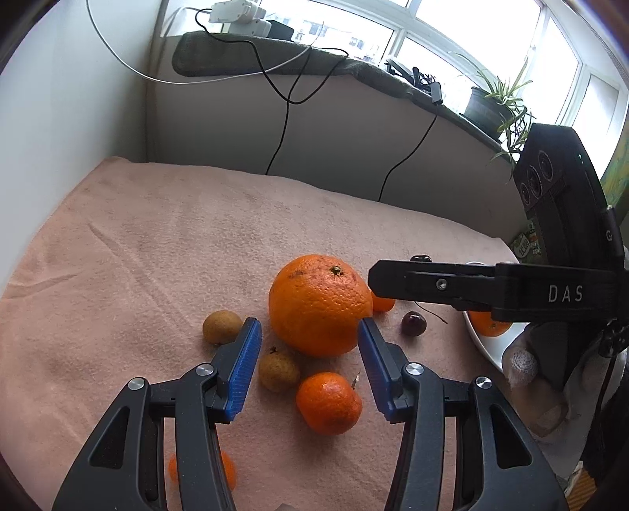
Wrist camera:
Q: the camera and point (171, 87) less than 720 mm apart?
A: yes
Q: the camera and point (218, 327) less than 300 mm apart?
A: yes
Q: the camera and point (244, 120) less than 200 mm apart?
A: no
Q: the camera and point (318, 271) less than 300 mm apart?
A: yes
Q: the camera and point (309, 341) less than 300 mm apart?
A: yes
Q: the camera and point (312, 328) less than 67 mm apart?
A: no
